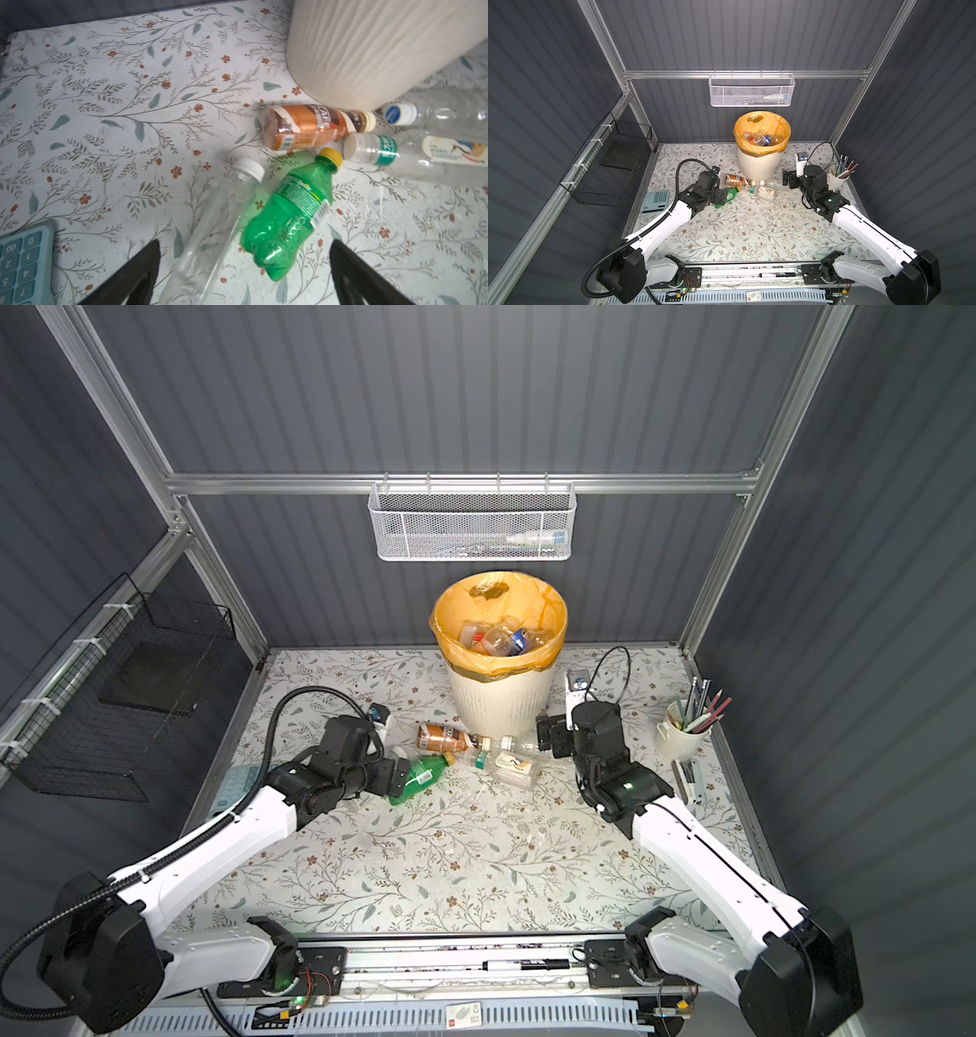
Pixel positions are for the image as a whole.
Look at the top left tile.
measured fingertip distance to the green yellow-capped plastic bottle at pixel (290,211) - 101 millimetres
